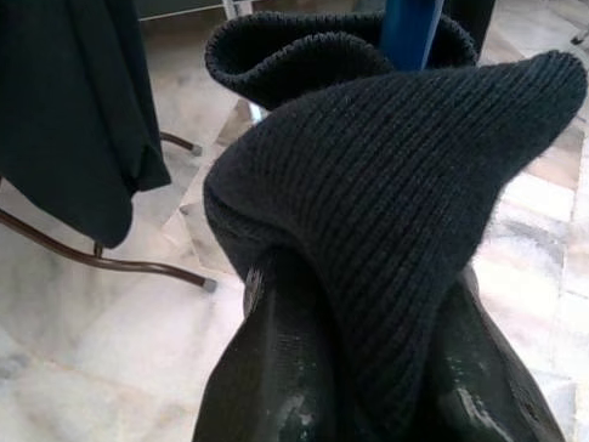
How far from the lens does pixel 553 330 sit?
0.87m

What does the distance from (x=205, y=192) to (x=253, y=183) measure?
0.03 m

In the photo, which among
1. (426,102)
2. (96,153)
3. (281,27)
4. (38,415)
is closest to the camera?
(426,102)

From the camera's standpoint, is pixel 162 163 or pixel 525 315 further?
pixel 525 315

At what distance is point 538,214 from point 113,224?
0.90m

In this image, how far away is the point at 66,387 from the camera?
0.89 metres

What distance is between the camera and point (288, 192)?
0.214 feet

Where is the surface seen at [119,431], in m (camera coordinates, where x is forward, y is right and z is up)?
(0.828, -0.294, -0.355)

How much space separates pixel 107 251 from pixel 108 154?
0.67m

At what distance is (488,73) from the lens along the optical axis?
0.06m

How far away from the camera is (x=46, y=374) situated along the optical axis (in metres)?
0.91

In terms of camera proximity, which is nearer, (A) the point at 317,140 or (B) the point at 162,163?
(A) the point at 317,140

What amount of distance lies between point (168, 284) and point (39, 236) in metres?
0.27

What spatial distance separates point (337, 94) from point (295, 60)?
17 mm

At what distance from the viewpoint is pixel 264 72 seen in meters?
0.08

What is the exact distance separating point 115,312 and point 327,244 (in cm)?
100.5

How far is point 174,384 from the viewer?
0.87m

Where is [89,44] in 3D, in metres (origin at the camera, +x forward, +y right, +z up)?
(0.426, -0.173, 0.150)

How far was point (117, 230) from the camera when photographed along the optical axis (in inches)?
20.90

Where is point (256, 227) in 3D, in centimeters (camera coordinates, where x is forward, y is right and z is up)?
(8.4, -0.6, -0.1)

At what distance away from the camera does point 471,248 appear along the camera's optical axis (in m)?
0.06

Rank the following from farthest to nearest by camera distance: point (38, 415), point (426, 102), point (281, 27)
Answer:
point (38, 415) > point (281, 27) > point (426, 102)

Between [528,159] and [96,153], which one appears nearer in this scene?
[528,159]
